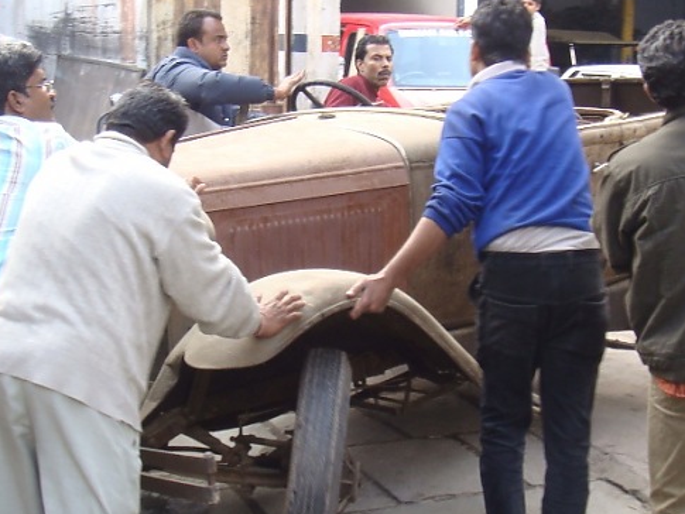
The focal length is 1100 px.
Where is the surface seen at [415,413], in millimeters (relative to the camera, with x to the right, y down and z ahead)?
(336, 714, 5023)

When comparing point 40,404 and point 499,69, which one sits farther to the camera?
point 499,69

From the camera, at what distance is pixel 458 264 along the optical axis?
438 cm

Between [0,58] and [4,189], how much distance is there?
0.41 m

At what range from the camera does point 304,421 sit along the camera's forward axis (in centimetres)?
313

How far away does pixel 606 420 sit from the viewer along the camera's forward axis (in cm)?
496

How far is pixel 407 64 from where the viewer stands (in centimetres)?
1100

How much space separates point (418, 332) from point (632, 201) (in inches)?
33.7

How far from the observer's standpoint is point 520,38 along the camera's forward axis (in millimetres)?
3212

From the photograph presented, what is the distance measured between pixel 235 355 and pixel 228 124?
247 centimetres

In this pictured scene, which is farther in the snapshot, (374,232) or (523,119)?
(374,232)

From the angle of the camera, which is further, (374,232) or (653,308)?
(374,232)

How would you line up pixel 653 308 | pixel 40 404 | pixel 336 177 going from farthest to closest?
pixel 336 177, pixel 653 308, pixel 40 404

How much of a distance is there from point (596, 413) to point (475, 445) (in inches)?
29.7

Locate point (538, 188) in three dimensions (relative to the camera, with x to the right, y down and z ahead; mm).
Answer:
(555, -194, 3095)

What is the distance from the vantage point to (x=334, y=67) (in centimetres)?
1136

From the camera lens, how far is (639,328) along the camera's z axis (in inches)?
117

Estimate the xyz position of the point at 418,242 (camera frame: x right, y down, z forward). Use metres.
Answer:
(0.22, -0.04, 3.09)

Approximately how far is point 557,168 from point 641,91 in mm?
3282

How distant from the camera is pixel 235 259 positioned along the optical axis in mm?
3813

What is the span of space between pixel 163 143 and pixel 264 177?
1130mm

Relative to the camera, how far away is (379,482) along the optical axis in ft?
13.9

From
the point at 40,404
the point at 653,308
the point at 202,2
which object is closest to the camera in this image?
the point at 40,404
